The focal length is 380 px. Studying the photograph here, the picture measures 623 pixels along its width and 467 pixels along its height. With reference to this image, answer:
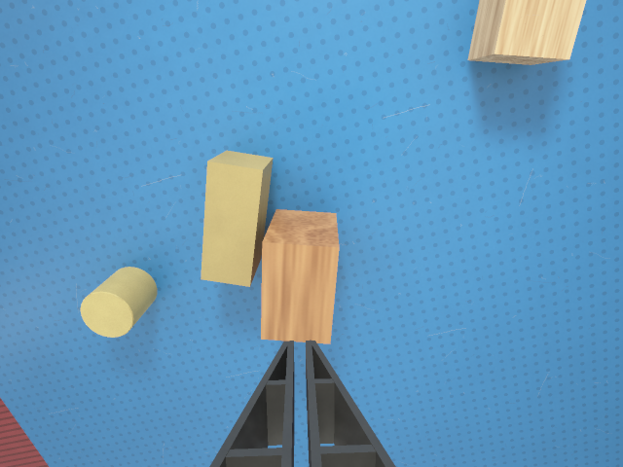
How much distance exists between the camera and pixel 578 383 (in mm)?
289

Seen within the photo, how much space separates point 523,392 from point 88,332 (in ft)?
1.118

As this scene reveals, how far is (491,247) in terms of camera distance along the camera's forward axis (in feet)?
0.829

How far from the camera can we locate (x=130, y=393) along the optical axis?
30.8cm

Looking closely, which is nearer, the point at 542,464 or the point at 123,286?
the point at 123,286

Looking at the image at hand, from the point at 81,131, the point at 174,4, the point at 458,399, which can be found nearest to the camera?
the point at 174,4

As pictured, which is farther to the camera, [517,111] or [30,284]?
[30,284]

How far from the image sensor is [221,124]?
231 millimetres

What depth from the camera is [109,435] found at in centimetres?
32.5

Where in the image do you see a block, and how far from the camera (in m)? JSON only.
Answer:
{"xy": [299, 276], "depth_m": 0.199}

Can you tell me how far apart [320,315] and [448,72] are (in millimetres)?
157

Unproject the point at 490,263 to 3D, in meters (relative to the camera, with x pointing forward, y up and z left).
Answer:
(0.257, -0.020, -0.122)

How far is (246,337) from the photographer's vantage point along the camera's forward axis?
285mm

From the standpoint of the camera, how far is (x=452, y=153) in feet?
0.762

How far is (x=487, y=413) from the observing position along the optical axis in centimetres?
30.2

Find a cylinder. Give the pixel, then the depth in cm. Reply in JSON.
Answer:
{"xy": [119, 302], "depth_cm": 23.5}

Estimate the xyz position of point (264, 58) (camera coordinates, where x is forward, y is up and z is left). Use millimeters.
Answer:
(217, 101, 27)

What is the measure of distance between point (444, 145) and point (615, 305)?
0.173 metres

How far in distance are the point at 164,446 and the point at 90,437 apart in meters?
0.065
